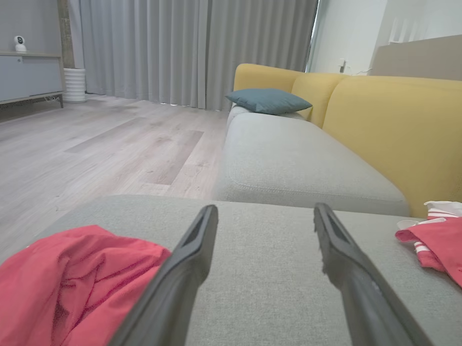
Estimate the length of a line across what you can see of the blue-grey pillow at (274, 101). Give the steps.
True size: about 54.1 cm
Edges: (232, 101), (306, 101)
Size in the image = 306 - 232 = 74 px
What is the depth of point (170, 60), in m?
3.249
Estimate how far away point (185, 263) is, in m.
0.075
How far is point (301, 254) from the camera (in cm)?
33.1
